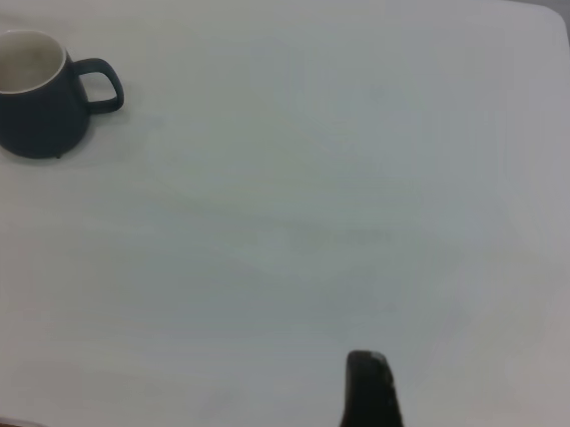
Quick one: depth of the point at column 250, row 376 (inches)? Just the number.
18.2

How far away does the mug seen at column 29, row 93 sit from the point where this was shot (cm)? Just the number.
49.2

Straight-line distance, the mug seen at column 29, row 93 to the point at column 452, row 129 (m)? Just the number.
0.390

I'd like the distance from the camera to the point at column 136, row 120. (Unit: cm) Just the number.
59.2

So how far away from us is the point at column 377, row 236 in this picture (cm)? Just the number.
53.7

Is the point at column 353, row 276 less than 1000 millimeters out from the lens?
yep

